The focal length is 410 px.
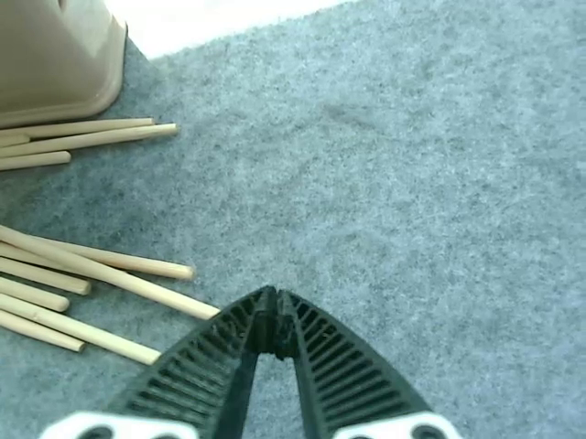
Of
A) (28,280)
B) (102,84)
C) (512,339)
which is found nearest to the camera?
(512,339)

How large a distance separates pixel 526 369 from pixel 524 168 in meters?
0.08

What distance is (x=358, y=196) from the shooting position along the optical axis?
177mm

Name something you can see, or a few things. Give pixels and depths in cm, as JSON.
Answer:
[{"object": "chopsticks", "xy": [102, 271], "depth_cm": 16.6}]

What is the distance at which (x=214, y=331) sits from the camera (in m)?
0.10

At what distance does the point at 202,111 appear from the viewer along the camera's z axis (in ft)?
0.65

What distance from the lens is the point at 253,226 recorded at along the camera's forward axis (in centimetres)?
17.5

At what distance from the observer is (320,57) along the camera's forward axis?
207 millimetres

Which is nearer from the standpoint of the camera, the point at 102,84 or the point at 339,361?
the point at 339,361

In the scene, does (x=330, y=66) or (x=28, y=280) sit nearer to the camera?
(x=28, y=280)

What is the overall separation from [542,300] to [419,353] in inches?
2.01

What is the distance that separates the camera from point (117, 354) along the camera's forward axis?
15.9cm

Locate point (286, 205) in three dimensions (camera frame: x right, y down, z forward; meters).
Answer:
(-0.008, -0.006, 0.178)

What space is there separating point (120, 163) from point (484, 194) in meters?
0.16

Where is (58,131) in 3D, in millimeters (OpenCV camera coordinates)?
(-116, -42, 195)

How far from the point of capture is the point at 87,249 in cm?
17.2

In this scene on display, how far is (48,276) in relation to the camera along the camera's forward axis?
170 mm

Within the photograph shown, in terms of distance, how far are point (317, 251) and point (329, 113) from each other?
6.8cm
